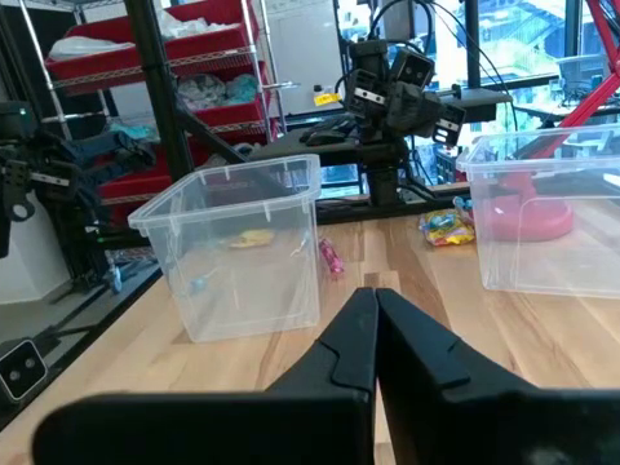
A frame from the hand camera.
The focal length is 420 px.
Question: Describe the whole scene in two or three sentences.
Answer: Two clear plastic bins stand on a light tabletop, with a few brightly coloured packaged items near them. Behind the table are black robotic arms, a wire rack holding red bins, and large windows. The dark gripper reaches in from the bottom of the view.

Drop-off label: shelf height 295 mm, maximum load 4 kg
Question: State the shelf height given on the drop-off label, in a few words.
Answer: 295 mm

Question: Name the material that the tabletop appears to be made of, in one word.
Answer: Wood

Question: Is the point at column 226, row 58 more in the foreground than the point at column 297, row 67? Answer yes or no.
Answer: Yes

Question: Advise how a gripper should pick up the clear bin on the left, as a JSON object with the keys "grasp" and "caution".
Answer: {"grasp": "Pinch the rim at the top edge of one wall", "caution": "Lift slowly and keep it level so the contents don't shift"}

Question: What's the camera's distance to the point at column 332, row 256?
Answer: 2.0 ft.

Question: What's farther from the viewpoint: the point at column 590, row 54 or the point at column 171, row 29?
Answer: The point at column 590, row 54 is further away.

